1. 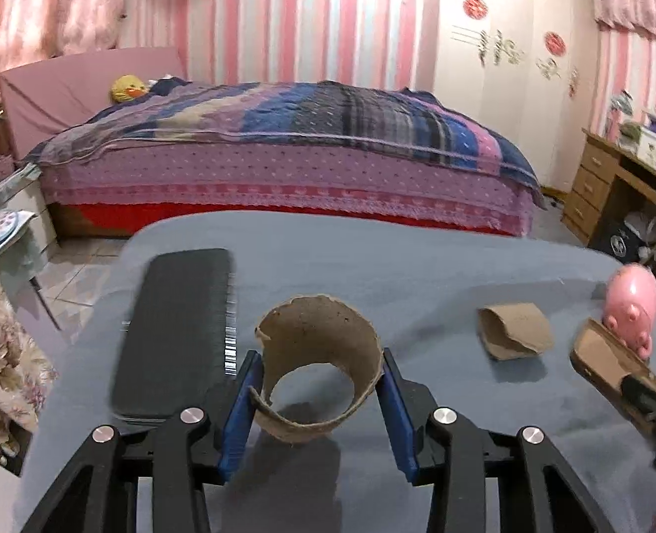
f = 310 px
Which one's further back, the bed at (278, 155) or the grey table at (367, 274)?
Of the bed at (278, 155) and the grey table at (367, 274), the one with the larger depth is the bed.
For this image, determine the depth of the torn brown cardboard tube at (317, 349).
The image puts the torn brown cardboard tube at (317, 349) at a depth of 5.4 inches.
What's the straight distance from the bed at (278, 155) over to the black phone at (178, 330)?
Straight-line distance, the bed at (278, 155) to the black phone at (178, 330): 31.9 inches.
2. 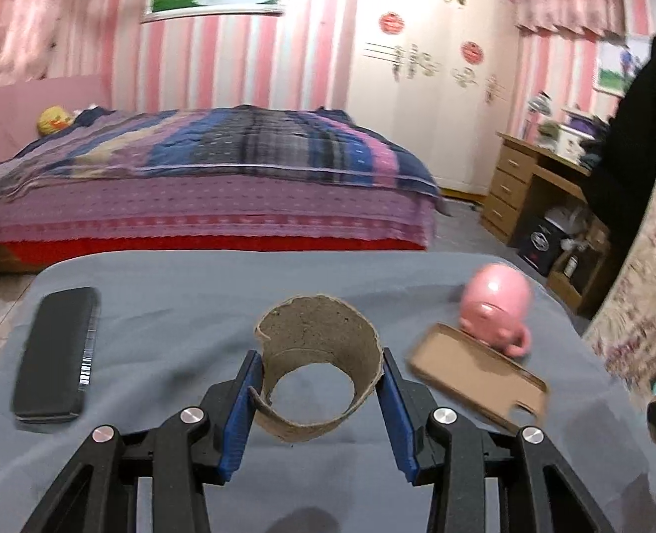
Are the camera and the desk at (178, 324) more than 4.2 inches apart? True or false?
True.
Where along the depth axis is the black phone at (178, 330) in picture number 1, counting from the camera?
From where the picture was taken, the black phone at (178, 330) in picture number 1 is about 7.4 inches away.
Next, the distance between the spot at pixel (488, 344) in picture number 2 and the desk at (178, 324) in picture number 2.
The spot at pixel (488, 344) in picture number 2 and the desk at (178, 324) in picture number 2 sit about 11.9 inches from each other.
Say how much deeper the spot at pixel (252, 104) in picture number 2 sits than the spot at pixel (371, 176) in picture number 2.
With the spot at pixel (371, 176) in picture number 2 set to zero depth, the spot at pixel (252, 104) in picture number 2 sits at 59.1 inches.
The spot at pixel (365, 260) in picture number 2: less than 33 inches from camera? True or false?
True.
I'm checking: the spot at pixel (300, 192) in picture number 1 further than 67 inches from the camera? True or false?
False.
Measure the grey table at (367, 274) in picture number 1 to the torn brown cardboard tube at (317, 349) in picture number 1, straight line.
In the real scene, the grey table at (367, 274) in picture number 1 and the torn brown cardboard tube at (317, 349) in picture number 1 are separated by 5.2 inches, point to point.
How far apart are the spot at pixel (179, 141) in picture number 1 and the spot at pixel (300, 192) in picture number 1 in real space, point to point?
Straight-line distance, the spot at pixel (179, 141) in picture number 1 to the spot at pixel (300, 192) in picture number 1: 17.6 inches.
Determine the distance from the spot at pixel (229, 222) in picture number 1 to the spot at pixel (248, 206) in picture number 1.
Between the spot at pixel (229, 222) in picture number 1 and the spot at pixel (248, 206) in picture number 1, the distance is 28.6 inches.
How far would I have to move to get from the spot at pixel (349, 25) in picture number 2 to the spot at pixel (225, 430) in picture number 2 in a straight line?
The Euclidean distance from the spot at pixel (349, 25) in picture number 2 to the spot at pixel (225, 430) in picture number 2 measures 116.4 inches.
